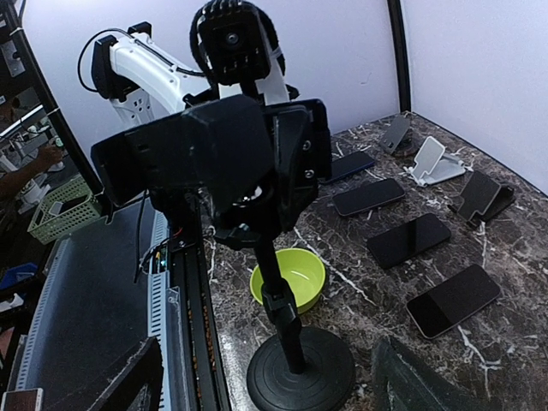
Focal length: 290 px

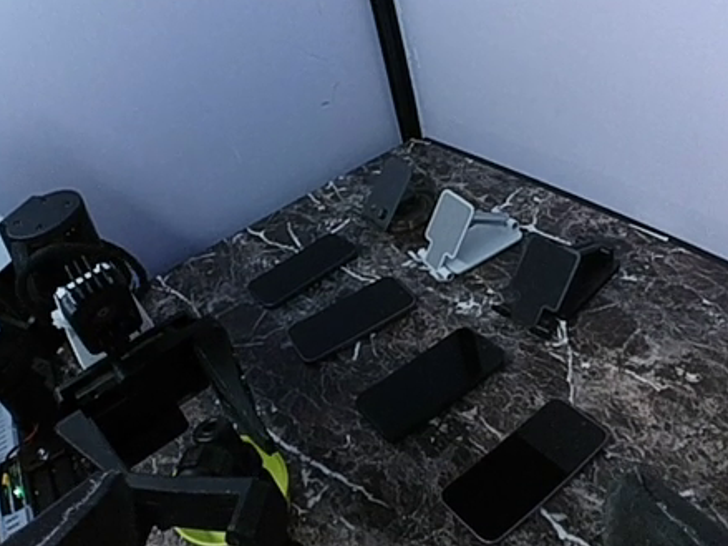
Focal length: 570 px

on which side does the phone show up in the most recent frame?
Right.
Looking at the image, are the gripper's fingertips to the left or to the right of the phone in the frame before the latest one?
Left.
